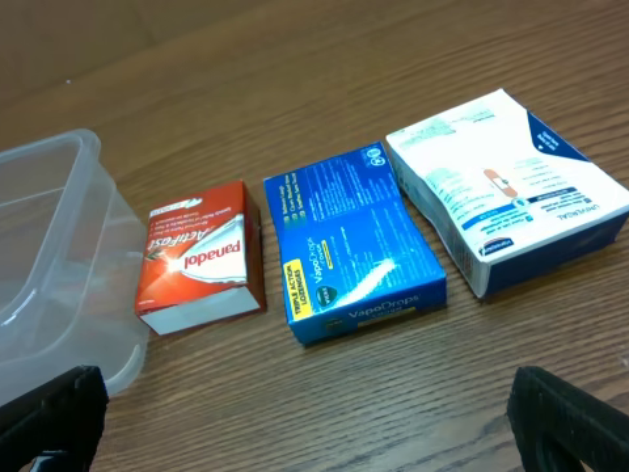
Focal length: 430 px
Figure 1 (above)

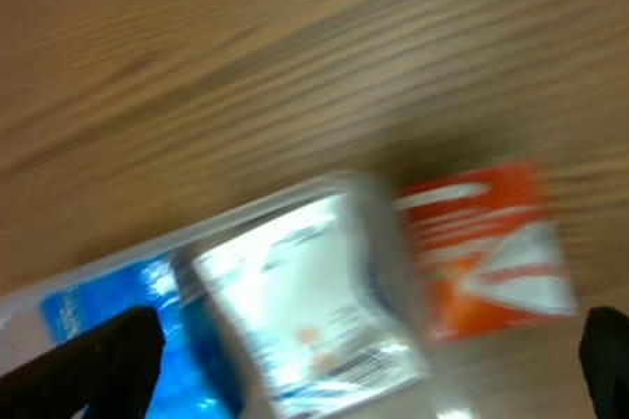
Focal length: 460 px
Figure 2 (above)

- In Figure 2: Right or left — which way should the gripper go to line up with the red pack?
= right
